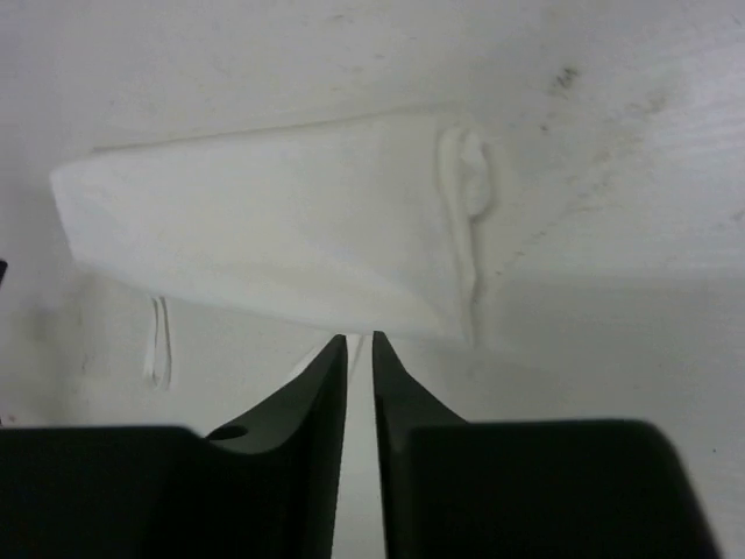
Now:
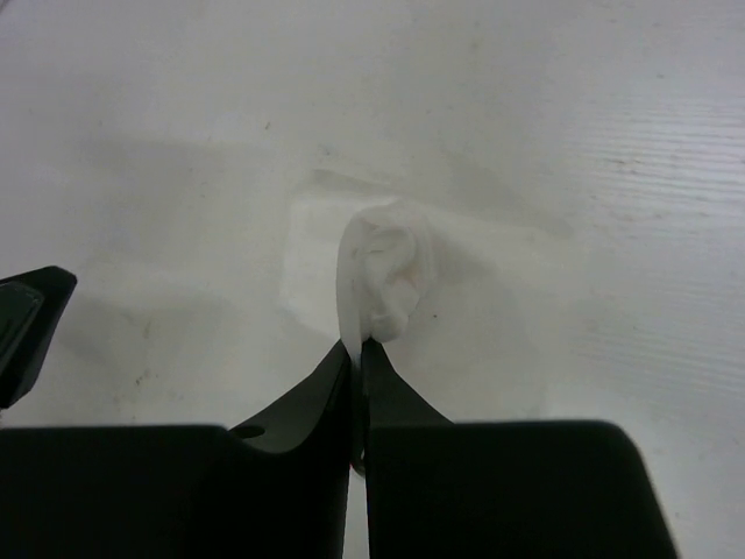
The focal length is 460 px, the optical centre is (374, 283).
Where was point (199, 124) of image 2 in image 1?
[75, 119]
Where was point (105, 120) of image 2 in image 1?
[26, 142]
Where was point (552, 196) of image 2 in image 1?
[298, 71]
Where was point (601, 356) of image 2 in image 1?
[369, 218]
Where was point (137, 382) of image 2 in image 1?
[83, 365]
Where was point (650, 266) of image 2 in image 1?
[384, 106]
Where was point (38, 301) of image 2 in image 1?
moved
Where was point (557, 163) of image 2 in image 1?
[294, 38]
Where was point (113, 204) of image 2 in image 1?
[42, 212]
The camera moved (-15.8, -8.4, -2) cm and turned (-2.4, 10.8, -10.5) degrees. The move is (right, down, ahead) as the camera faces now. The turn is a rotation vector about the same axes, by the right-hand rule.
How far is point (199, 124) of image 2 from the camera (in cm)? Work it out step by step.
Match in image 1: (75, 119)
Lens distortion: small
With the camera's turn undone = (75, 119) rotated by (2.4, -10.8, 10.5) degrees = (-29, -1)
Disparity in x = -29 - 199 = -228 px
Pixels from centre = -29 - 374 = -403 px
Depth = (focal length * move right - pixels from centre * move ahead) / disparity = (460 * (-15.8) - (-403) * (-2)) / (-228) = (-7268 - 806) / (-228) = -8074 / (-228) = 35.4 cm
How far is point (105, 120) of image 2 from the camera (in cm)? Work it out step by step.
Match in image 1: (26, 142)
Lens distortion: small
With the camera's turn undone = (26, 142) rotated by (2.4, -10.8, 10.5) degrees = (-100, 9)
Disparity in x = -100 - 105 = -205 px
Pixels from centre = -100 - 374 = -474 px
Depth = (focal length * move right - pixels from centre * move ahead) / disparity = (460 * (-15.8) - (-474) * (-2)) / (-205) = (-7268 - 948) / (-205) = -8216 / (-205) = 40.1 cm
